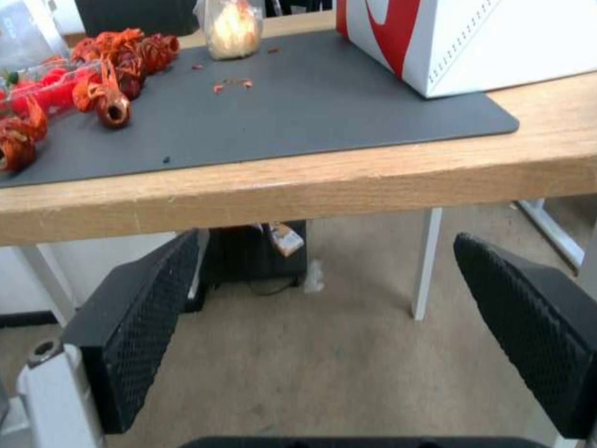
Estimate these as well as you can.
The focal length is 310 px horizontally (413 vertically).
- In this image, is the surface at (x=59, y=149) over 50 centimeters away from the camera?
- Nope
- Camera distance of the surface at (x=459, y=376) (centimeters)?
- Depth: 100.4 centimeters.
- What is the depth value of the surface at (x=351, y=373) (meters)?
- Somewhere near 1.043 meters.
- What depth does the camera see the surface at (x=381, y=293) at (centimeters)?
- About 125.1 centimeters.
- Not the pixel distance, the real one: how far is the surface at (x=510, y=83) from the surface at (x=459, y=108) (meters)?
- That's roughly 0.062 meters.
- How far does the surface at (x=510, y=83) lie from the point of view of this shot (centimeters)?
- Depth: 26.0 centimeters.
